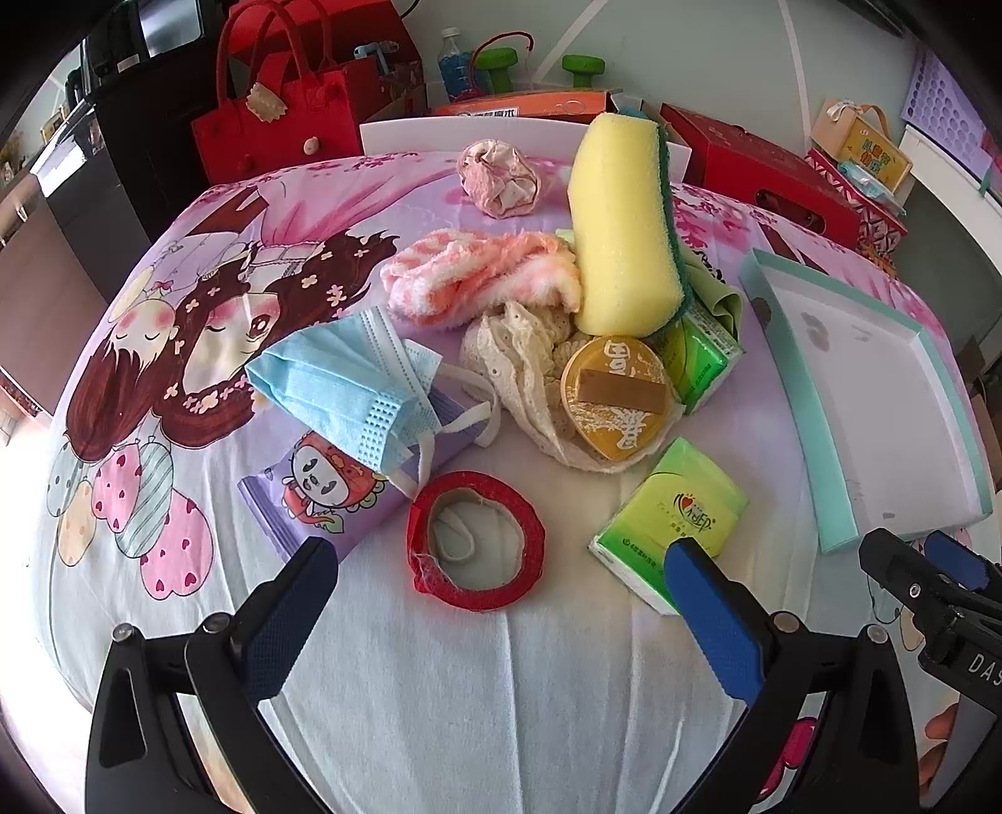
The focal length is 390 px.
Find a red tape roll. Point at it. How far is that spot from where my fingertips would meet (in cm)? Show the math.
Where the fingertips would meet: at (498, 531), depth ≈ 13.1 cm
Red tape roll: at (429, 578), depth ≈ 13.6 cm
Ahead = object depth - fingertip depth = 13.6 - 13.1 = 0.5 cm
Right of the fingertips ≈ -2.6 cm
Down from the fingertips ≈ 2.1 cm
Total distance = √(ahead² + right² + down²) = √(0.5² + (-2.6)² + 2.1²) = 3.4 cm
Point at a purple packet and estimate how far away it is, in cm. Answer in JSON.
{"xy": [346, 504], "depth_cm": 13.9}
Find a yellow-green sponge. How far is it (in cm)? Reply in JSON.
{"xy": [634, 283], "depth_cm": 12.3}
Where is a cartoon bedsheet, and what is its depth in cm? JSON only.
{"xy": [568, 699], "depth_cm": 12.5}
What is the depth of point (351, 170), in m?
0.329
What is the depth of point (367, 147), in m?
0.370
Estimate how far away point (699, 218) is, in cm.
29.7
